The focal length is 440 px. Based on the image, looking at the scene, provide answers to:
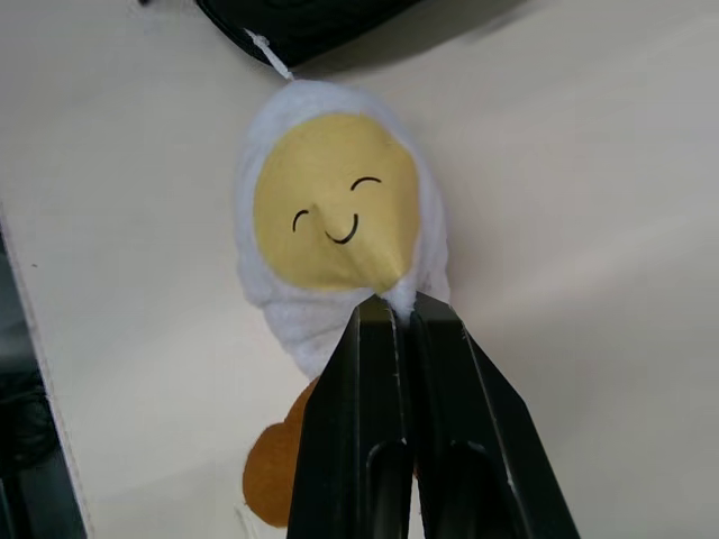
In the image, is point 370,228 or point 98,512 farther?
point 98,512

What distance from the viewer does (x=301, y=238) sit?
4.36 inches

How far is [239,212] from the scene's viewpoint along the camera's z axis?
13.4 cm

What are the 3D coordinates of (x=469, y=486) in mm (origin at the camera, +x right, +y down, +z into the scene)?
(15, 30, 61)

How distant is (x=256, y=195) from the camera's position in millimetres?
124

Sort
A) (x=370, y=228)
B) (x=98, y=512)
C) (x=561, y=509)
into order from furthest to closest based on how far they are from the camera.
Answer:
(x=98, y=512) > (x=370, y=228) > (x=561, y=509)

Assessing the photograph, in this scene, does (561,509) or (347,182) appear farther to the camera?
(347,182)

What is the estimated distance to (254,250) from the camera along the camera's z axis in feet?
0.417

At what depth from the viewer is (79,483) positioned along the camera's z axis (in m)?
0.176

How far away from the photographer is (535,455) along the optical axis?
0.060m

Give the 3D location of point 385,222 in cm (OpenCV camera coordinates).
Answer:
(0.6, -1.0, 9.6)

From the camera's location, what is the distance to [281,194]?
4.51 inches

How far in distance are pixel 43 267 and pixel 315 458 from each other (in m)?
0.194

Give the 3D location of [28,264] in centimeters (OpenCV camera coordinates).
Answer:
(-15.0, -0.2, 19.8)

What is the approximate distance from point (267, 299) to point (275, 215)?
0.086ft

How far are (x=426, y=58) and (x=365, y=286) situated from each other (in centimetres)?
11.7

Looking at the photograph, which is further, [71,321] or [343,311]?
[71,321]

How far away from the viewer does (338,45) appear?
17.3 cm

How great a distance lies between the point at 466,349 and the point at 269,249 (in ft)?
0.221

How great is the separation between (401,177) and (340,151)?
17 millimetres

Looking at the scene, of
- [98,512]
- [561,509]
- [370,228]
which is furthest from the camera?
[98,512]

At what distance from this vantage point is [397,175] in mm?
107
